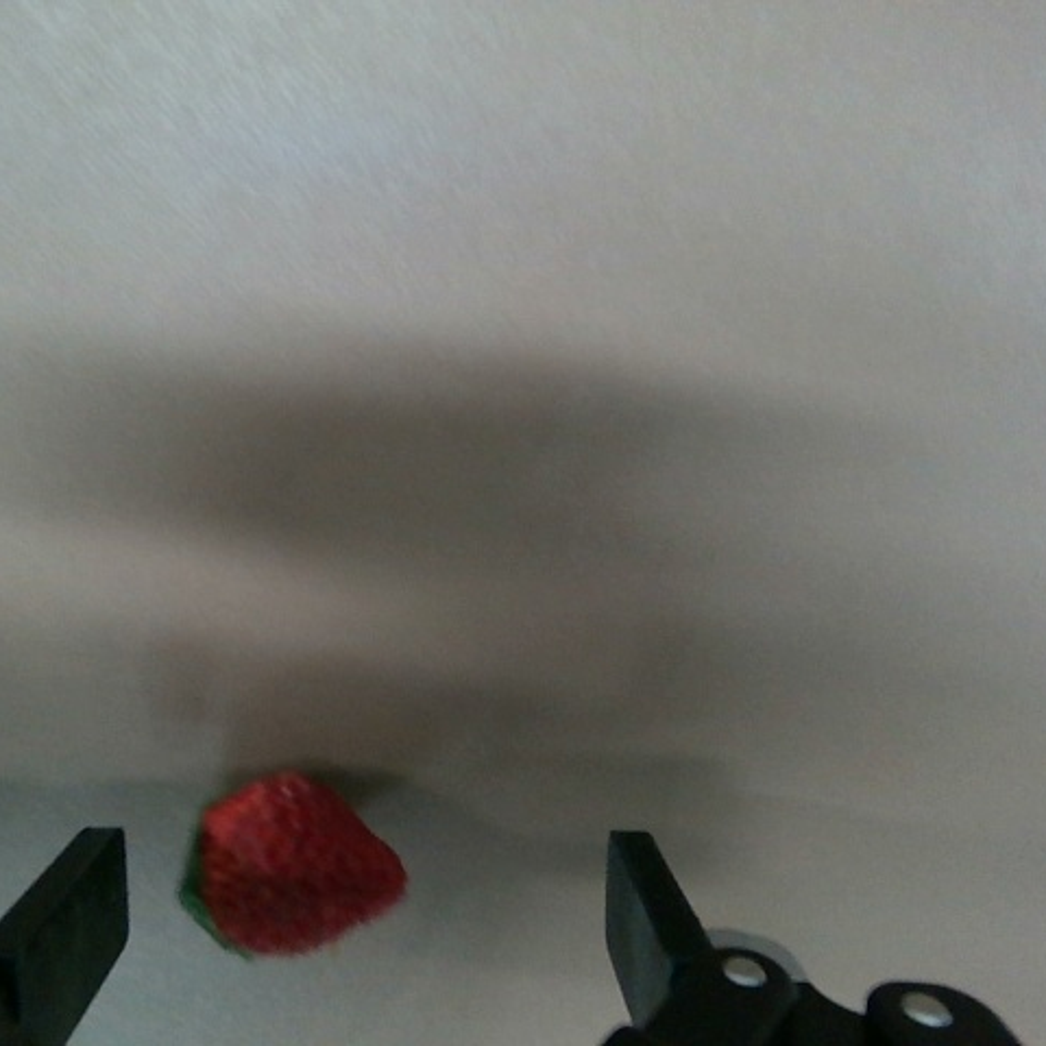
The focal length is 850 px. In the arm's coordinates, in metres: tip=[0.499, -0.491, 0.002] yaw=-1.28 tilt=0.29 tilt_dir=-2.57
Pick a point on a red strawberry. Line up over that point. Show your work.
Red strawberry: at (286, 872)
Where the gripper would land: (368, 851)
Offset right in the picture ≈ -0.013 m
Offset up in the picture ≈ 0.015 m (as if seen from straight overhead; perspective puts the point's pixel below the landing spot)
Picture right, in the arm's axes = (cos(yaw), sin(yaw)) = (cos(-1.28), sin(-1.28)) = (0.287, -0.958)
Picture up, in the arm's axes = (-sin(yaw), cos(yaw)) = (0.958, 0.287)
Move = offset right × picture right + offset up × picture up = -0.013 × (0.287, -0.958) + 0.015 × (0.958, 0.287) = (0.011, 0.017) m
Goal = tip + move = (0.499, -0.491) + (0.011, 0.017) = (0.510, -0.474) m
Length of the move = √(0.011² + 0.017²) = 0.02025 m
Lined up already (within 0.02 m)? 0.02025 ≥ 0.02, so no
